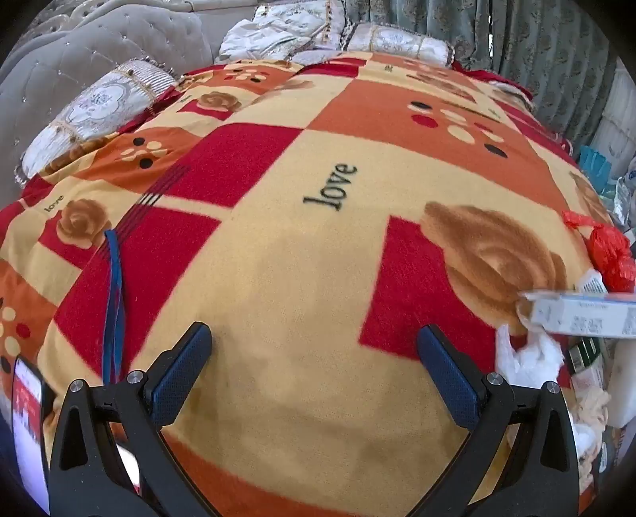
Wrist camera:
Q: I want the one farther from the camera, the surface at <266, 125> or the surface at <163, 285>. Tell me briefly.
A: The surface at <266, 125>, by depth.
Q: does the surface at <362, 197> exceed 15 inches in distance from the camera
Yes or no?
A: no
Q: Camera distance of the surface at <351, 397>? Tell me briefly.
A: 3.7 inches.
Q: How far is the surface at <266, 125> located from the surface at <402, 255>? Tell me briefly.
A: ~7.1 inches
